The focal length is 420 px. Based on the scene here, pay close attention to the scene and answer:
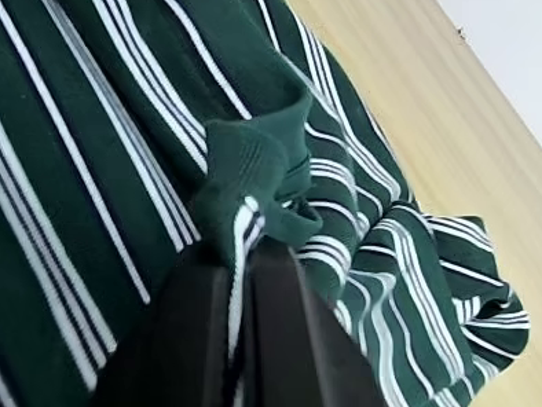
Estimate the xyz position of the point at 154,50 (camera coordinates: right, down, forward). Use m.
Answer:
(-0.036, -0.048, 0.128)

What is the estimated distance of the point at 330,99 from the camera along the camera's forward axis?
21.6 centimetres

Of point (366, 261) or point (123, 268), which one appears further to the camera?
point (366, 261)

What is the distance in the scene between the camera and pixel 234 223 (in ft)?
0.292

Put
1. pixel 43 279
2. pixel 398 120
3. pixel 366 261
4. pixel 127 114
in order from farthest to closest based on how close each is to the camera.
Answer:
pixel 398 120 → pixel 366 261 → pixel 127 114 → pixel 43 279

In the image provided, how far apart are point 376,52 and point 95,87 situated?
0.955ft

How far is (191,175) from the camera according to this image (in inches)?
4.56

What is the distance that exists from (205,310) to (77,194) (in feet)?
0.157

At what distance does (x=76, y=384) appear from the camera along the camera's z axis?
77 mm

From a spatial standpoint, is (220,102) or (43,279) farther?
(220,102)

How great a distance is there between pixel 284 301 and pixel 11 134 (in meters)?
0.072

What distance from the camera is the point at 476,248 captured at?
187 mm

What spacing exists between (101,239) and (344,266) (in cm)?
6.6

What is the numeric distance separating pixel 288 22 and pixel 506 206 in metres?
0.276

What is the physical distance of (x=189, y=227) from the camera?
0.361ft

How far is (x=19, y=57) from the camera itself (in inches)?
3.99

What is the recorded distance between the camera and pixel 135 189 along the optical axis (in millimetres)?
106

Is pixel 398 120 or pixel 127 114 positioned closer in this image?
pixel 127 114

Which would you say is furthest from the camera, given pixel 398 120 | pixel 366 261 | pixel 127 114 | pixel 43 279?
pixel 398 120

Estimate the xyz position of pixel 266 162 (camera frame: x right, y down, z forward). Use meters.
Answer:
(-0.001, -0.010, 0.104)

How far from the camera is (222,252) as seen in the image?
0.082 meters

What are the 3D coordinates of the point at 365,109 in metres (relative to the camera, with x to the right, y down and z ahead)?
(0.050, -0.051, 0.229)
